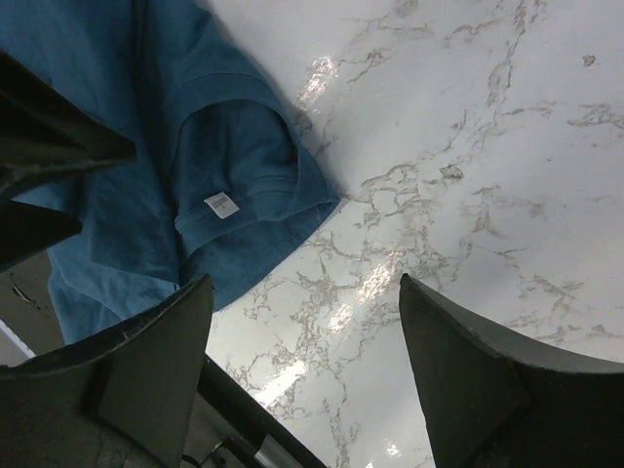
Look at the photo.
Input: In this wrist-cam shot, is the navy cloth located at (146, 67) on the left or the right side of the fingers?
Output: Left.
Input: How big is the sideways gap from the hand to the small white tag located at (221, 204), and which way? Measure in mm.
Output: 56 millimeters left.
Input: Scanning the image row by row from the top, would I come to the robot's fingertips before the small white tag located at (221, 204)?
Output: No.
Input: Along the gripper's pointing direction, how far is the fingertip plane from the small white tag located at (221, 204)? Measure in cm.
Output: 10.0 centimeters.
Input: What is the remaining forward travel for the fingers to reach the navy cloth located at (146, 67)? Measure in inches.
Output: 6.7 inches.
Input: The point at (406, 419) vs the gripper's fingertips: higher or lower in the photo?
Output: Lower.
